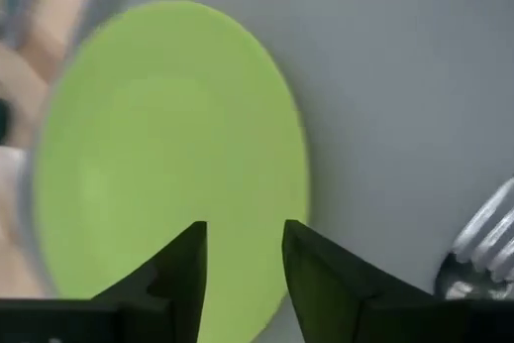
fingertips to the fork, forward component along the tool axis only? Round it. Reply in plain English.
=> The forward offset of the fork from the gripper's fingertips along the gripper's axis is 2 centimeters.
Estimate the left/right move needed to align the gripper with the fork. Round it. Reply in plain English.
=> The side-to-side move that centers the gripper on the fork is 10 centimeters to the right.
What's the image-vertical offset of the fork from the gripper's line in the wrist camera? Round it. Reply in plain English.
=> In the wrist camera image, the vertical offset of the fork from the gripper's pointing line is 3 centimeters down.
